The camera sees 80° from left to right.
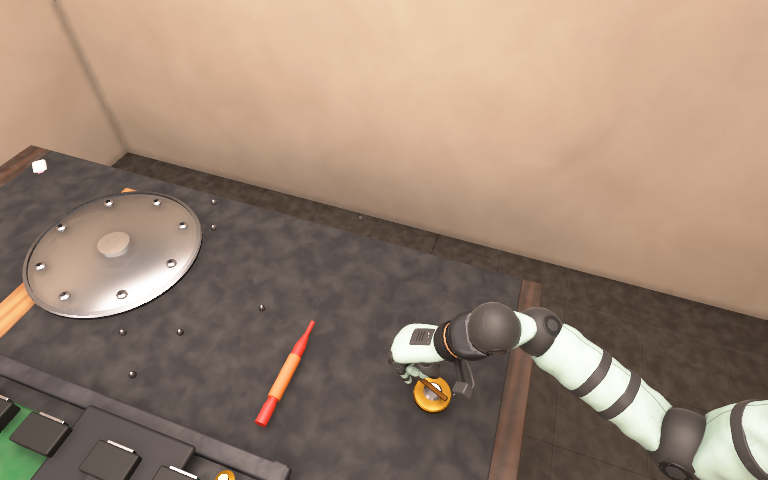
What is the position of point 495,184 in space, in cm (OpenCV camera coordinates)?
(44.9, -22.4, 184.4)

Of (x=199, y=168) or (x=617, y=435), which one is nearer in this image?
(x=617, y=435)

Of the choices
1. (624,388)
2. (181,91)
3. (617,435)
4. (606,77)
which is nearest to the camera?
(624,388)

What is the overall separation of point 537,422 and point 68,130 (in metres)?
2.365

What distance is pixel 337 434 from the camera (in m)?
0.827

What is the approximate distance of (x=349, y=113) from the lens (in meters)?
1.831

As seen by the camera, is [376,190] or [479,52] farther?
[376,190]

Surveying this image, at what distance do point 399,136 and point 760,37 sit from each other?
44.43 inches

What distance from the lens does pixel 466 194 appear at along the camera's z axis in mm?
1930

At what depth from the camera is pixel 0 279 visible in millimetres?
1033

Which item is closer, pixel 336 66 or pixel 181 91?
pixel 336 66

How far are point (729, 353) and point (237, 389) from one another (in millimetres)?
1859

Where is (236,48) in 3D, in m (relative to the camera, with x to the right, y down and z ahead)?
(-0.576, -0.747, 1.787)

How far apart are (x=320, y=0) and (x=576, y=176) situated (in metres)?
1.100

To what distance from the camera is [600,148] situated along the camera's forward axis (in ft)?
5.209

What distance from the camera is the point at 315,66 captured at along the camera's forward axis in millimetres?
1728

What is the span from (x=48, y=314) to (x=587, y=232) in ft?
5.877

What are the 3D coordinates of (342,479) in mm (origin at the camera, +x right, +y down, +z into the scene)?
(-70, 407, 777)

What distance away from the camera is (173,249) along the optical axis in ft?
3.565

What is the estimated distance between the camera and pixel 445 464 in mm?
798

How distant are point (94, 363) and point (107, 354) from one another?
26 mm

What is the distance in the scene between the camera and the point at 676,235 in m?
1.737

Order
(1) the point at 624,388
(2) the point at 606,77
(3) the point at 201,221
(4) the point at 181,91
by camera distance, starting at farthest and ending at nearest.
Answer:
(4) the point at 181,91, (2) the point at 606,77, (3) the point at 201,221, (1) the point at 624,388
